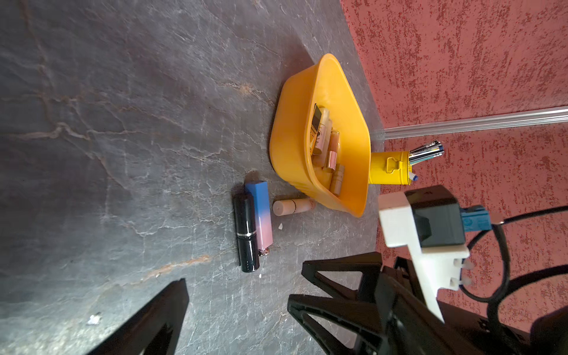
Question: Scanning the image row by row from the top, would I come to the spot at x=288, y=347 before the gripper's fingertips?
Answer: No.

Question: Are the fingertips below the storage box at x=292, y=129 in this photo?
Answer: Yes.

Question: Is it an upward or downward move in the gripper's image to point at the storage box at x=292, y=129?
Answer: Up.

